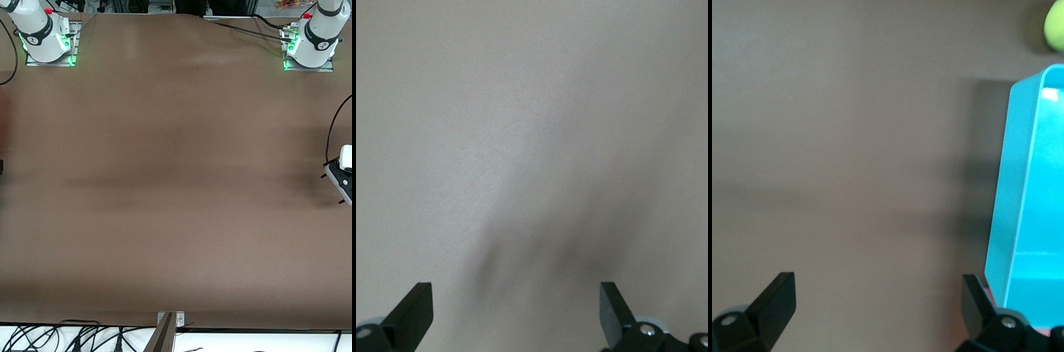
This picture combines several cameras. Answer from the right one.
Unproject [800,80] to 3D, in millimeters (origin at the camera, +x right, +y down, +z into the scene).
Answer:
(-115, -124, 375)

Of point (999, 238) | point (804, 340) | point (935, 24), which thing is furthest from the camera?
point (804, 340)

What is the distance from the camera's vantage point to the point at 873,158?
400mm

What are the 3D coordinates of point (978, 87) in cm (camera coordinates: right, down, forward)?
(12.2, -12.0, 37.6)

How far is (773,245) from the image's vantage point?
0.432 metres

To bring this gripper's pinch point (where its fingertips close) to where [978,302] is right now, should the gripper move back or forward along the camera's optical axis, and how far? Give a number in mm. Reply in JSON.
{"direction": "back", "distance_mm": 47}

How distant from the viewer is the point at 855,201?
0.415 m

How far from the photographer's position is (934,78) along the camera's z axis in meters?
0.374

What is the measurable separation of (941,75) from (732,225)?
368 millimetres

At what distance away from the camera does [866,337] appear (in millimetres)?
472

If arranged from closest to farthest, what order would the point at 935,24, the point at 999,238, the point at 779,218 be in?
1. the point at 935,24
2. the point at 999,238
3. the point at 779,218

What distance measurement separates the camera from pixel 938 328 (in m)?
0.469

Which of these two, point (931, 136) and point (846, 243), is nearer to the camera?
point (931, 136)

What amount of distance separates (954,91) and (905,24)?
0.345ft

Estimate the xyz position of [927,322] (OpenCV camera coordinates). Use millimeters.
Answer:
(65, 243, 466)

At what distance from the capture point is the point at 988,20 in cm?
35.7

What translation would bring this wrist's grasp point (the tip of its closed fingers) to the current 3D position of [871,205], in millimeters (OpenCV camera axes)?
(-19, -17, 252)

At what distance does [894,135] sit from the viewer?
39.2 centimetres

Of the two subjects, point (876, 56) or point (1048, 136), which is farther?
point (1048, 136)

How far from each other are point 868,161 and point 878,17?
0.607 feet

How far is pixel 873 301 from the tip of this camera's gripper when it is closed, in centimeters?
32.5

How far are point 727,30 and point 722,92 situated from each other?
0.253ft

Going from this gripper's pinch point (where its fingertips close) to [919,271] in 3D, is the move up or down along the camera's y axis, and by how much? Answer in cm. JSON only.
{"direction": "down", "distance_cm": 8.9}

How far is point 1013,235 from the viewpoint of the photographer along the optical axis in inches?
13.34

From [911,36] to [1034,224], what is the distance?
1.072ft

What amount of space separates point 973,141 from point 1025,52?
13.2cm

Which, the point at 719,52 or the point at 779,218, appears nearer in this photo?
the point at 719,52
